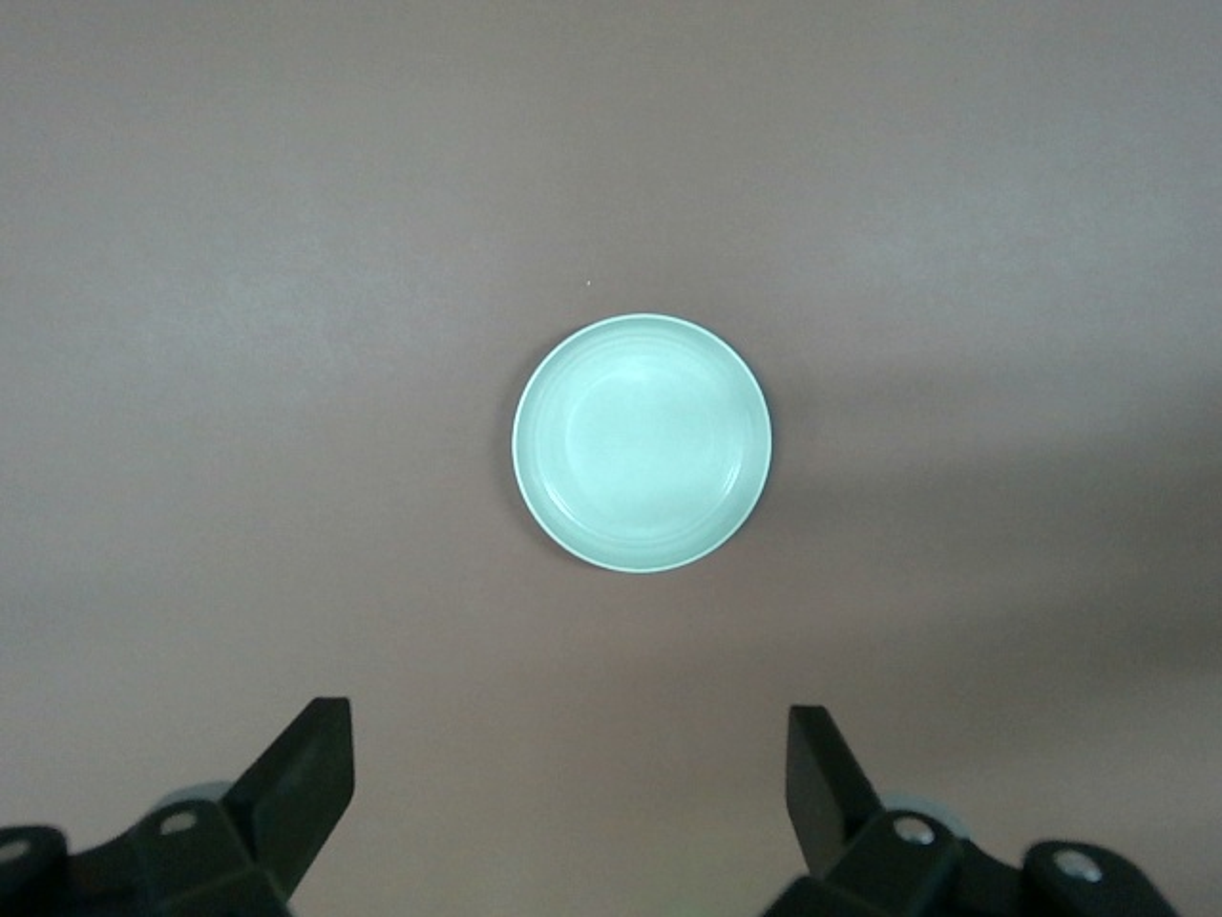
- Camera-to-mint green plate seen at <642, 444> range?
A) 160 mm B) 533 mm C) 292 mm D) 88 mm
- B)
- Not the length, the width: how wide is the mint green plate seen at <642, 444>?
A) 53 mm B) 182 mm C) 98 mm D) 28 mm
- B)
